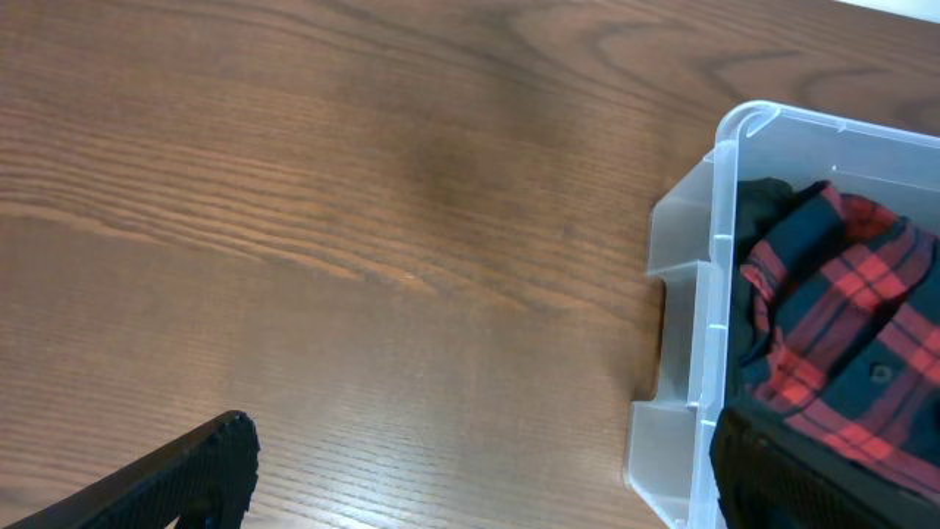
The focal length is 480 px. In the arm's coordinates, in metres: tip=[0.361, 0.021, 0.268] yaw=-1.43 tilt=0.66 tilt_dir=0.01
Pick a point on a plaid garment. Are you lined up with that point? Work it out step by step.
Plaid garment: pixel (840, 368)
Going straight down, the gripper lands at: (432, 380)
Error right in the image ≈ 0.249 m
Error up in the image ≈ 0.013 m
Image right, in the arm's axes = (cos(yaw), sin(yaw)) = (cos(-1.43), sin(-1.43)) = (0.140, -0.990)
Image up, in the arm's axes = (-sin(yaw), cos(yaw)) = (0.990, 0.140)
Move = error right × image right + error up × image up = 0.249 × (0.140, -0.990) + 0.013 × (0.990, 0.140) = (0.048, -0.245) m
Goal = tip + move = (0.361, 0.021) + (0.048, -0.245) = (0.409, -0.224) m
Length of the move = √(0.048² + (-0.245)²) = 0.250 m
Lined up (within 0.02 m)? 0.250 ≥ 0.02, so no
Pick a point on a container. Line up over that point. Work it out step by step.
Container: pixel (798, 146)
Going straight down, the gripper lands at: (432, 380)
Error right in the image ≈ 0.219 m
Error up in the image ≈ 0.148 m
Image right, in the arm's axes = (cos(yaw), sin(yaw)) = (cos(-1.43), sin(-1.43)) = (0.140, -0.990)
Image up, in the arm's axes = (-sin(yaw), cos(yaw)) = (0.990, 0.140)
Move = error right × image right + error up × image up = 0.219 × (0.140, -0.990) + 0.148 × (0.990, 0.140) = (0.177, -0.196) m
Goal = tip + move = (0.361, 0.021) + (0.177, -0.196) = (0.538, -0.175) m
Length of the move = √(0.177² + (-0.196)²) = 0.264 m
Lined up to begin with (within 0.02 m)? 0.264 ≥ 0.02, so no
